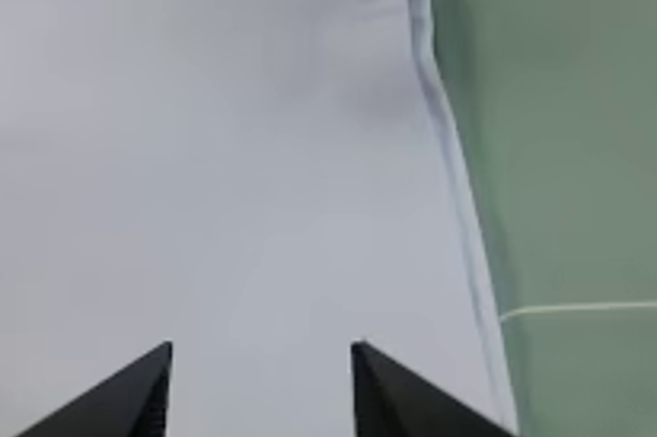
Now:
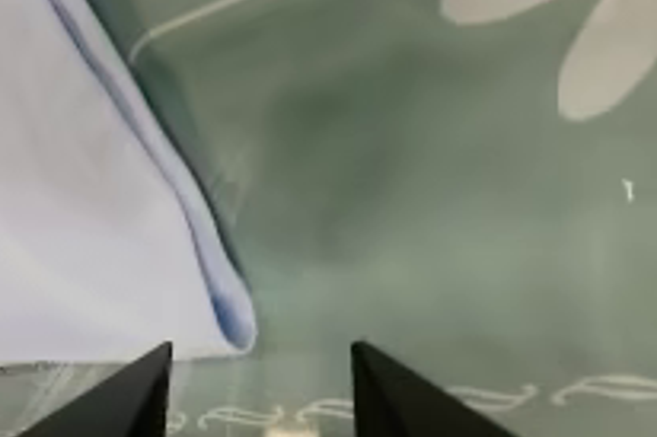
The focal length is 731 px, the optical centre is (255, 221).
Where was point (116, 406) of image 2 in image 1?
on the gripper
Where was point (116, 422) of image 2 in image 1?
on the gripper
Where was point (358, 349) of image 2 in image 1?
on the gripper
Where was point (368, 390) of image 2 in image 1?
on the gripper
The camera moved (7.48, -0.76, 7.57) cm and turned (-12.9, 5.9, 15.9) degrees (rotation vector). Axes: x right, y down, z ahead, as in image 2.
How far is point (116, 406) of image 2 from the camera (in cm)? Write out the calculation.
In image 1: it moves with the camera, so can't triangulate
Estimated depth ≈ 14.8 cm
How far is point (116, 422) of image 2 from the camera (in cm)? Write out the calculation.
In image 1: it moves with the camera, so can't triangulate
Estimated depth ≈ 14.1 cm
